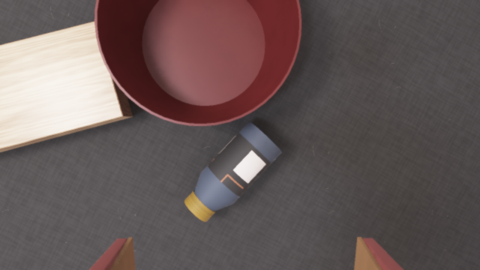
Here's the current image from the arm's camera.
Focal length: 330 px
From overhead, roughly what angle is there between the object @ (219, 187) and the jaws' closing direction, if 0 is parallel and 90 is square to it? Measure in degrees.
46

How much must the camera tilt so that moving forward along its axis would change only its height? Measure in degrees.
4

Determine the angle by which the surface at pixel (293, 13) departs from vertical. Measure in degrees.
5

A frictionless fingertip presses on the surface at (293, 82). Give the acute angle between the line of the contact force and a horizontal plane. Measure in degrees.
90

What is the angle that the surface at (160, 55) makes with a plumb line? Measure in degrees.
90

